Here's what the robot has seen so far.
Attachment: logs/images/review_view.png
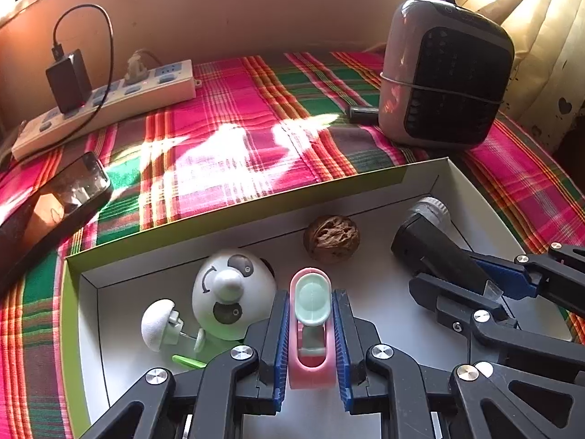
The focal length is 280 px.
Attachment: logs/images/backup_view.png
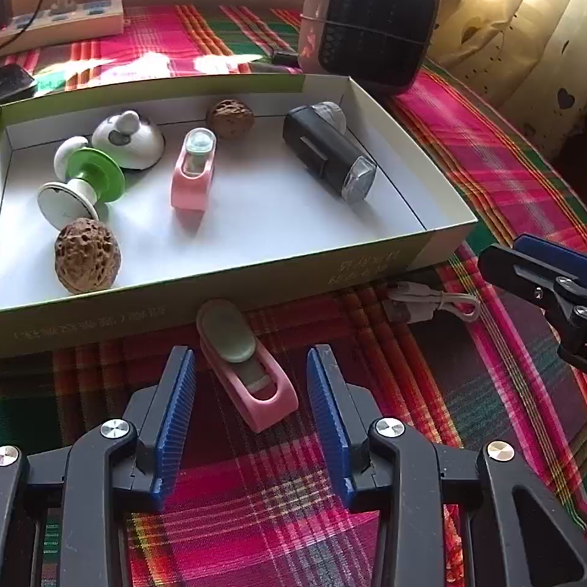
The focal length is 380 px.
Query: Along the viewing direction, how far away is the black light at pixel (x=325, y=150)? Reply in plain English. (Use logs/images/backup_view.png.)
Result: Approximately 8.0 in.
